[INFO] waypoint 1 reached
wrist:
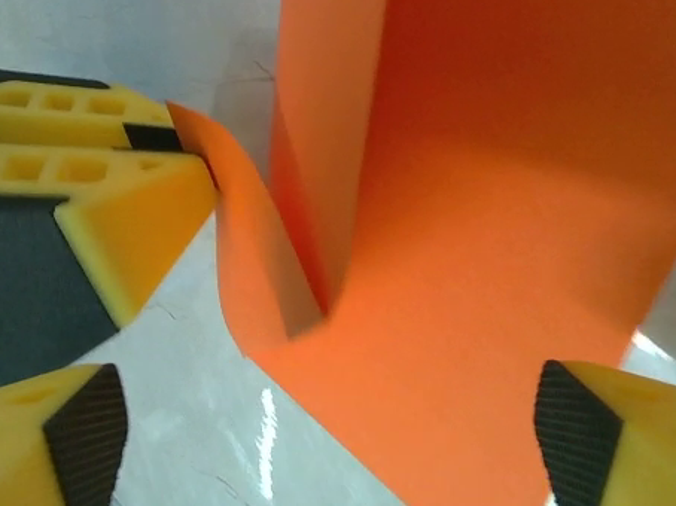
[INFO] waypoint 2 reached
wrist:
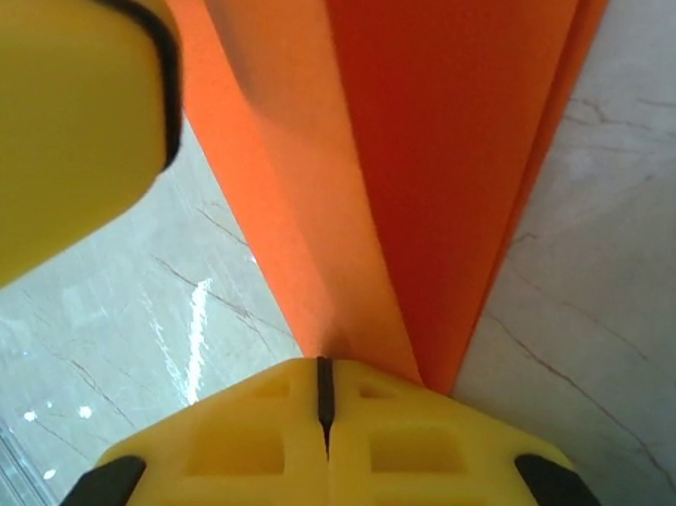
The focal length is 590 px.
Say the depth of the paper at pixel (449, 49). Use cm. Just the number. 6.1
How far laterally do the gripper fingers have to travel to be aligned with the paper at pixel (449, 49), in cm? 1.2 right
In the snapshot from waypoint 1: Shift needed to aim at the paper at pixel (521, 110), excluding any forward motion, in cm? 3.5 right / 3.6 up
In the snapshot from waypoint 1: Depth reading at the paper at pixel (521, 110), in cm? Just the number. 10.6
